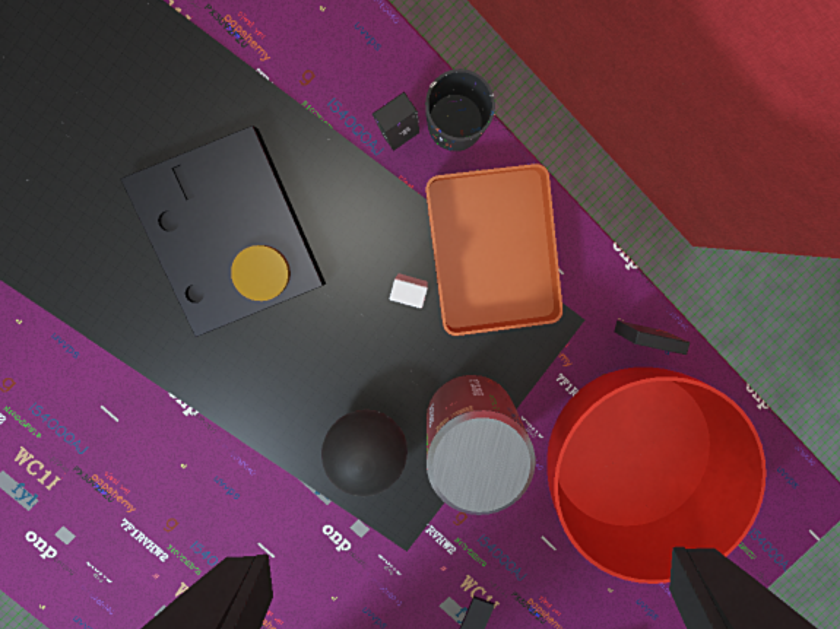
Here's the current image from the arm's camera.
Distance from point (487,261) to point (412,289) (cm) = 8.0
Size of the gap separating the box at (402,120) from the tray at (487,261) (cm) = 3.6
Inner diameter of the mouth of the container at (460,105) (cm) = 4.3
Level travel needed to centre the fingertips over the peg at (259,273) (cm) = 13.9
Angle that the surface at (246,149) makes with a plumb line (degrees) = 90
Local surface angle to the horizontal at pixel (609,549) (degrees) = 83
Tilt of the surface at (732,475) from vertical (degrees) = 8
